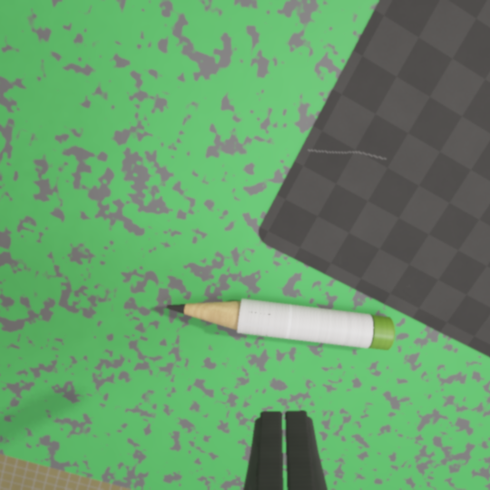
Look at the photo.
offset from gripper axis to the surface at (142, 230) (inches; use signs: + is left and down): [3.0, -1.6]
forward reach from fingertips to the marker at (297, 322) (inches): 3.2
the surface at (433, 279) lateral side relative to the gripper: right
